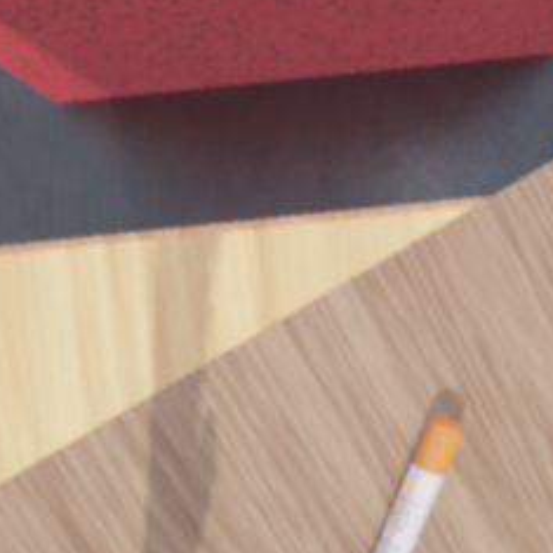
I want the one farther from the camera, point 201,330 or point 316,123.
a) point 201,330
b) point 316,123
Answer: b
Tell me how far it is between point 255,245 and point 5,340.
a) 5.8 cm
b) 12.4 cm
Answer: a
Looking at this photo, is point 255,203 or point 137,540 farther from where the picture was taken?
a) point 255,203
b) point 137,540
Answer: a
